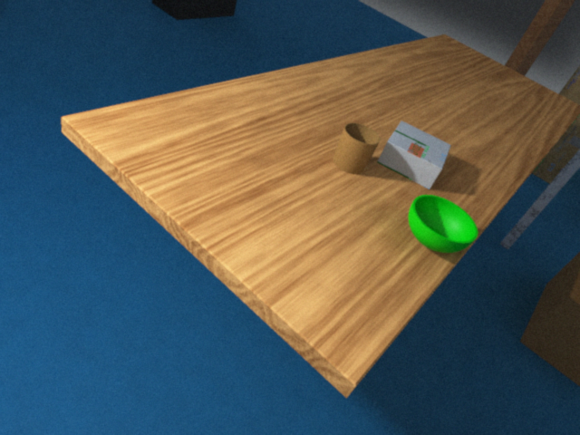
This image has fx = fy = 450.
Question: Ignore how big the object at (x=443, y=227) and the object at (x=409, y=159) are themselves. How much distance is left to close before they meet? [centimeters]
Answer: 9

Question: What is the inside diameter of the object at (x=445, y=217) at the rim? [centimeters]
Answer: 9

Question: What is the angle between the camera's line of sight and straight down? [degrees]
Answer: 51

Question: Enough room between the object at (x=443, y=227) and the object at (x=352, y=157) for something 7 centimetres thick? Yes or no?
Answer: Yes.

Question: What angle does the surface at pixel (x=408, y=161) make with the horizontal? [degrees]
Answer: 90

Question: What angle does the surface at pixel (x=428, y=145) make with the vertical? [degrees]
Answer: 90

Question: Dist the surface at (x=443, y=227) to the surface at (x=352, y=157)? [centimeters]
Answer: 18

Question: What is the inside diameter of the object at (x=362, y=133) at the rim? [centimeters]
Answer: 6

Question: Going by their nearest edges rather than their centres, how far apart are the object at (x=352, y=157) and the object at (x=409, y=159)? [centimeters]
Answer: 3

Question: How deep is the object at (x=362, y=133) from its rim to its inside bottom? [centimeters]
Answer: 6

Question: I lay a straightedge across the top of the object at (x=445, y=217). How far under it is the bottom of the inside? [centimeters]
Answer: 4

